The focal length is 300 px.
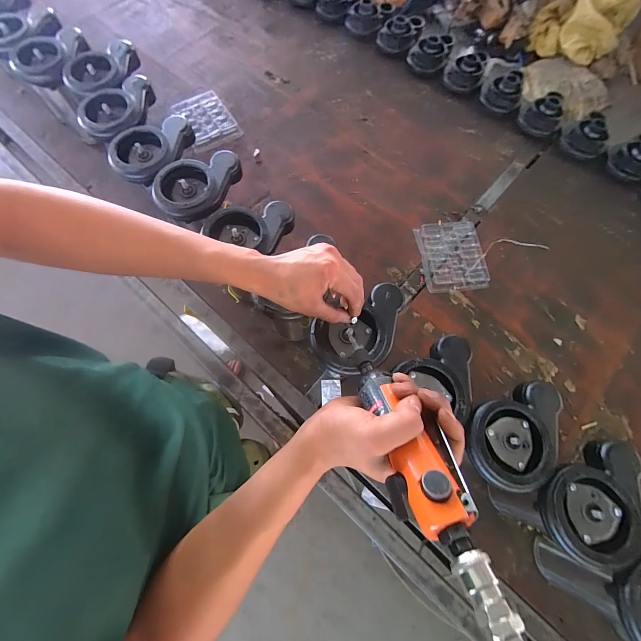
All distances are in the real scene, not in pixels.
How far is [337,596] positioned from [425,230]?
54.76 inches

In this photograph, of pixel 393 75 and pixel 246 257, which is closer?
pixel 246 257

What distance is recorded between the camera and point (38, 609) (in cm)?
16.5

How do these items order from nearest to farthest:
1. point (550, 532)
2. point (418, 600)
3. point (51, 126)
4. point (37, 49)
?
point (550, 532) < point (37, 49) < point (51, 126) < point (418, 600)

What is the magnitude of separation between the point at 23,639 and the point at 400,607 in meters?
1.399

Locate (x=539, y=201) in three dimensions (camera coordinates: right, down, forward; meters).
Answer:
(0.570, -0.310, 0.773)

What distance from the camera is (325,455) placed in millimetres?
253

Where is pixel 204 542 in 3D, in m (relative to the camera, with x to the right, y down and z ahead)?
(-0.108, 0.206, 0.276)

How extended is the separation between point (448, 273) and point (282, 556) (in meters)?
1.287

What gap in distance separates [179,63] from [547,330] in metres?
1.274

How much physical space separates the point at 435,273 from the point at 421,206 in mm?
196

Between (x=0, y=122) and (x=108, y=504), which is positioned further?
(x=0, y=122)

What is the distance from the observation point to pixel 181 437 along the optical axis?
13.96 inches

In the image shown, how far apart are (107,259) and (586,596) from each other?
2.628 feet

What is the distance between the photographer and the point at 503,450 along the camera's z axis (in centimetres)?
40.8

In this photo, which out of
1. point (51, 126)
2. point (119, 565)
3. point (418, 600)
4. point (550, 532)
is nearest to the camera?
point (119, 565)

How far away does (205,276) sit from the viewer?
1.082ft

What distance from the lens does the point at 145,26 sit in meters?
0.959

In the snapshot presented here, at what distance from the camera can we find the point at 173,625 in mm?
240

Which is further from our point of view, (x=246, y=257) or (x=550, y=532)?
(x=550, y=532)

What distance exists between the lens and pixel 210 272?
32.5cm

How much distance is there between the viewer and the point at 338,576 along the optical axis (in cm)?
118.9

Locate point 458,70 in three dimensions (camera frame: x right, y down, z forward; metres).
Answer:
(0.413, -0.747, 0.888)
